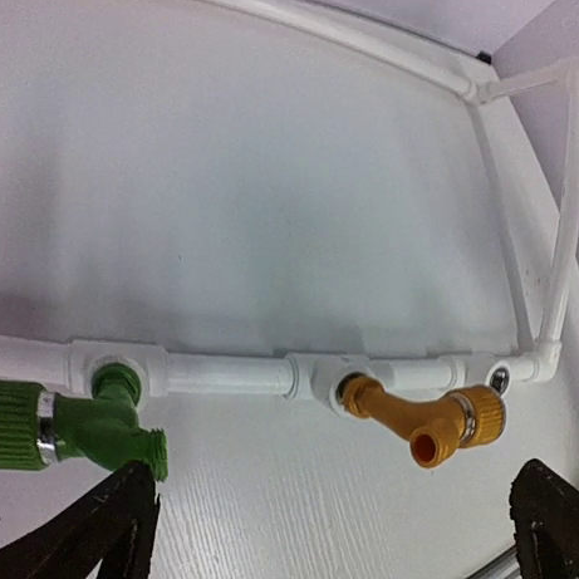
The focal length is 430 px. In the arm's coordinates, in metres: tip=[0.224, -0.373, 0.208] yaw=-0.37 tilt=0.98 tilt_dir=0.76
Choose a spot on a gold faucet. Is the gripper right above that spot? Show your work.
Gold faucet: at (467, 418)
Spot straight below the gripper: (175, 451)
Offset right in the image: about 0.130 m
Offset up in the image: about 0.021 m
Image right, in the arm's axes = (cos(yaw), sin(yaw)) = (cos(-0.37), sin(-0.37)) = (0.932, -0.362)
Image up, in the arm's axes = (-sin(yaw), cos(yaw)) = (0.362, 0.932)
Move = offset right * image right + offset up * image up = 0.130 * (0.932, -0.362) + 0.021 * (0.362, 0.932) = (0.129, -0.027) m
Target = tip + move = (0.224, -0.373) + (0.129, -0.027) = (0.353, -0.400) m
Length of the move = sqrt(0.129^2 + (-0.027)^2) = 0.132 m
Lined up (within 0.02 m)? 0.132 >= 0.02, so no
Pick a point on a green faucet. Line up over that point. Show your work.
Green faucet: at (32, 427)
Spot straight below the gripper: (175, 451)
Offset right in the image: about -0.082 m
Offset up in the image: about 0.006 m
Image right, in the arm's axes = (cos(yaw), sin(yaw)) = (cos(-0.37), sin(-0.37)) = (0.932, -0.362)
Image up, in the arm's axes = (-sin(yaw), cos(yaw)) = (0.362, 0.932)
Move = offset right * image right + offset up * image up = -0.082 * (0.932, -0.362) + 0.006 * (0.362, 0.932) = (-0.074, 0.035) m
Target = tip + move = (0.224, -0.373) + (-0.074, 0.035) = (0.150, -0.338) m
Length of the move = sqrt((-0.074)^2 + 0.035^2) = 0.082 m
Lined up before the move (within 0.02 m)? 0.082 >= 0.02, so no
